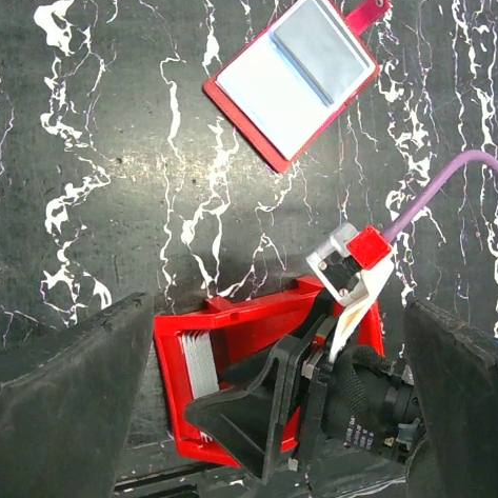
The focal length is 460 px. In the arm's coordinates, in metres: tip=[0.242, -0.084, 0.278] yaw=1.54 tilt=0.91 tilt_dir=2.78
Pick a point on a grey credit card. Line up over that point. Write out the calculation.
Grey credit card: at (312, 37)
Going straight down, the gripper lands at: (159, 261)
Gap right in the image ≈ 0.139 m
Gap up in the image ≈ 0.208 m
Image right, in the arm's axes = (cos(yaw), sin(yaw)) = (cos(1.54), sin(1.54)) = (0.031, 1.000)
Image up, in the arm's axes = (-sin(yaw), cos(yaw)) = (-1.000, 0.031)
Move = gap right × image right + gap up × image up = 0.139 × (0.031, 1.000) + 0.208 × (-1.000, 0.031) = (-0.204, 0.145) m
New position = tip + move = (0.242, -0.084) + (-0.204, 0.145) = (0.038, 0.061) m
Length of the move = √((-0.204)² + 0.145²) = 0.250 m
Lined up already (within 0.02 m)? 0.250 ≥ 0.02, so no
